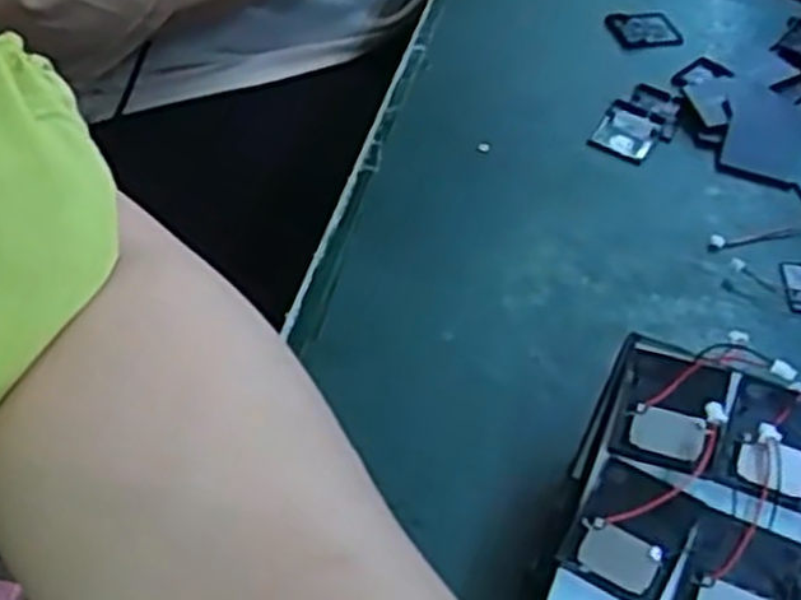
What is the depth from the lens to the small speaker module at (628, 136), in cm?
43.0
